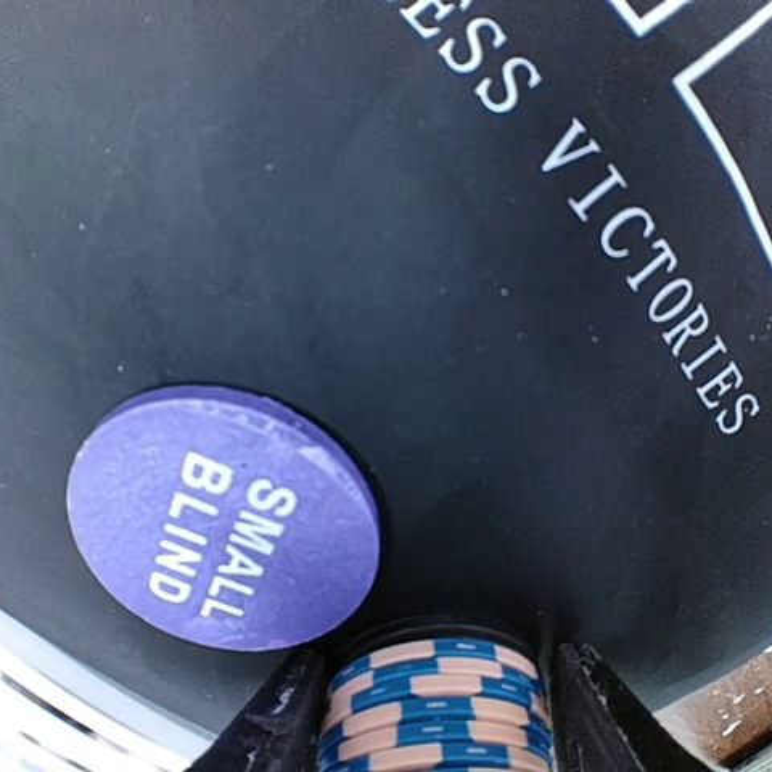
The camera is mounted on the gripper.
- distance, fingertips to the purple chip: 0.05 m.
